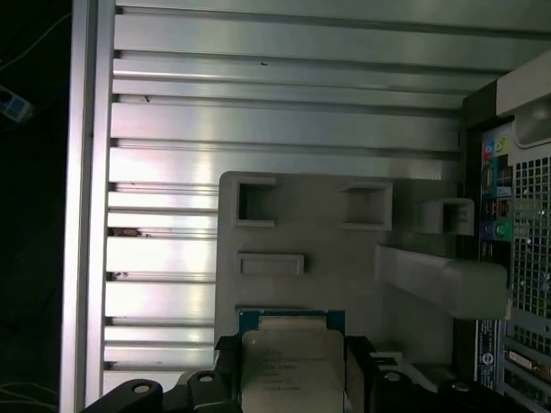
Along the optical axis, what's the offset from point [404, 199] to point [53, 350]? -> Around 77.2 cm
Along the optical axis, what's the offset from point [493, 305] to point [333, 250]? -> Around 13.5 cm
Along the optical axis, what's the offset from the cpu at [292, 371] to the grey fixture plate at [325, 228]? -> Around 17.8 cm
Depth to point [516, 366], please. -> Around 28.5 cm
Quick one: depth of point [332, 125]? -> Around 32.7 cm
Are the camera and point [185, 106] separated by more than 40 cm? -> No
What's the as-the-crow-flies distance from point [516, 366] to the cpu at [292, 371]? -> Around 24.7 cm
